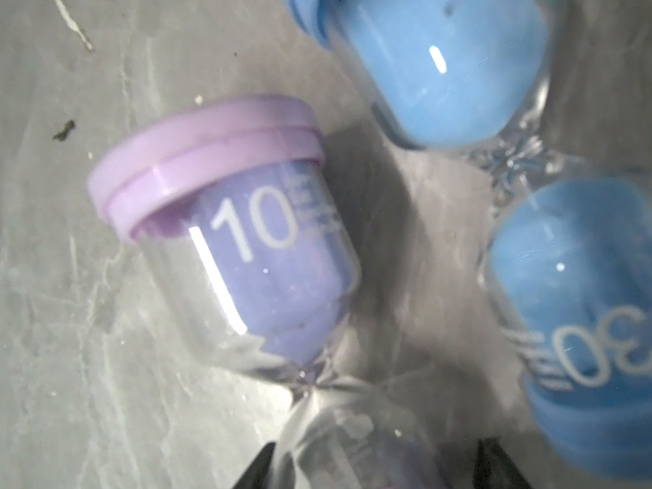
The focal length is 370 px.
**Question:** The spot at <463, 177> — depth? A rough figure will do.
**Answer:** 9 centimetres.

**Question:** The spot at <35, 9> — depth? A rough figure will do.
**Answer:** 11 centimetres.

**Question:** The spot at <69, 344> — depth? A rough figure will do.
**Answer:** 11 centimetres.

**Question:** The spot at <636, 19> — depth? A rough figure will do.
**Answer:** 8 centimetres.

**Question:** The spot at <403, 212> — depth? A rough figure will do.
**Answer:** 9 centimetres.

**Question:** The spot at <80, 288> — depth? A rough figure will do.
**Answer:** 11 centimetres.

